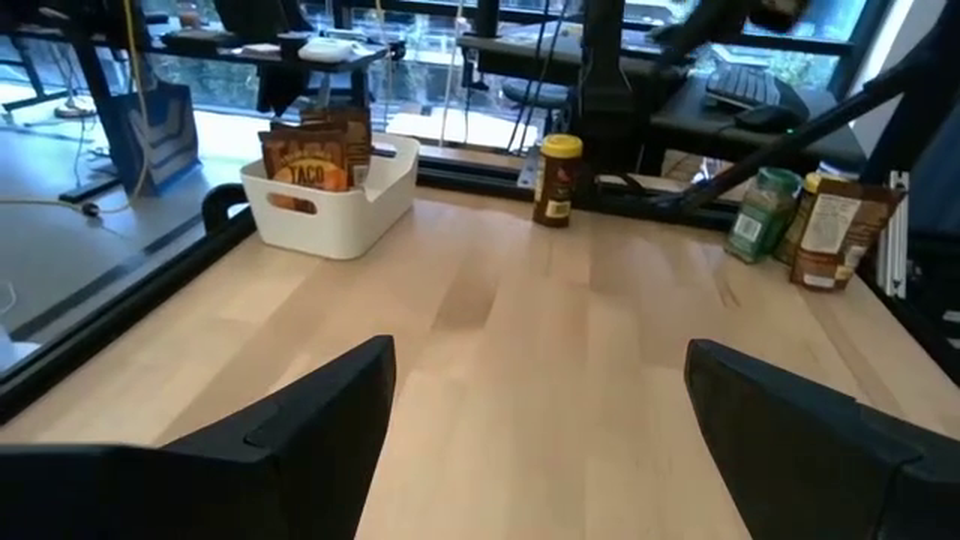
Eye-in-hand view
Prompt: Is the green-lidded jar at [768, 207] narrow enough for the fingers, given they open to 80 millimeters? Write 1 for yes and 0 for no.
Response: 1

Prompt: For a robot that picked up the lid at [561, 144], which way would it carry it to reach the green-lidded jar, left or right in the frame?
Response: right

